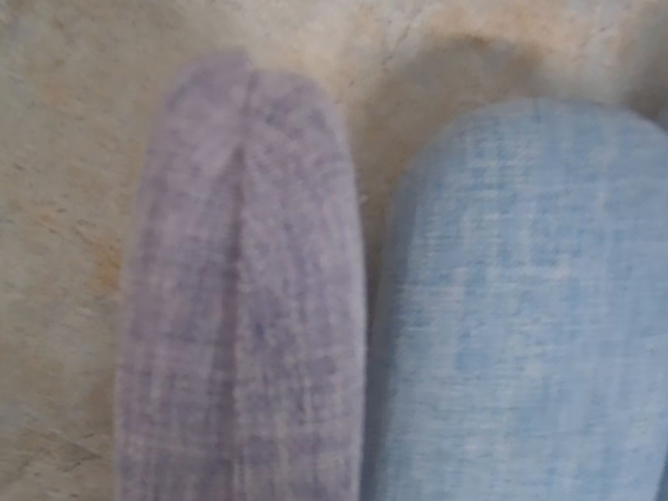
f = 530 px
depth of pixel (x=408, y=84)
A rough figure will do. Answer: 12 cm.
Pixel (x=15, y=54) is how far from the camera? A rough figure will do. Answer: 9 cm.
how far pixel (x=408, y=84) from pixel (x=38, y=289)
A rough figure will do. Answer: 9 cm.
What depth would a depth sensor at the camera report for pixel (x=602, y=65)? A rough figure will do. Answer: 14 cm.
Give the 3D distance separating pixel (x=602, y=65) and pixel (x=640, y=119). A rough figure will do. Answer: 3 cm.
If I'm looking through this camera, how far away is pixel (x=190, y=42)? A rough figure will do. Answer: 10 cm.
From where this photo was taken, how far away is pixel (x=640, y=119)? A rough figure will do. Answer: 11 cm.
